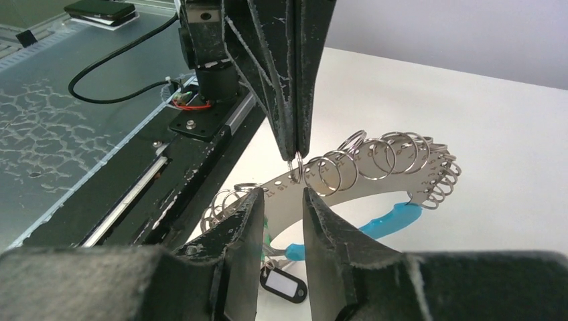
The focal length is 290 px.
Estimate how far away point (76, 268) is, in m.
0.032
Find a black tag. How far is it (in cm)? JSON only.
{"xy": [280, 283], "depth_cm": 27.8}
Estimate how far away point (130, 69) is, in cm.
53.0
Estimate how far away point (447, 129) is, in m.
0.434
